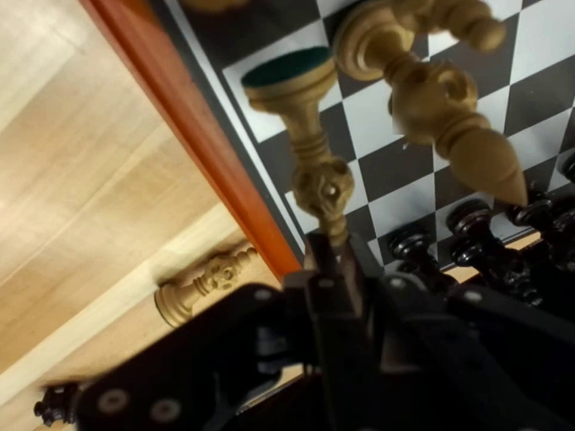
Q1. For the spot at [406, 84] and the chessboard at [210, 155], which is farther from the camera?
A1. The chessboard at [210, 155].

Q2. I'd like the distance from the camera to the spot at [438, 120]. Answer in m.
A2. 0.130 m.

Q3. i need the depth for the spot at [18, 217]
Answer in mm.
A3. 200 mm.

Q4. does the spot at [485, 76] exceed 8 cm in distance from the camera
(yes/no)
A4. Yes.

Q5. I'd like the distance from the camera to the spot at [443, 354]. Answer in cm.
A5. 9.2 cm.

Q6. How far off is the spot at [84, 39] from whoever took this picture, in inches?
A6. 6.0 in.

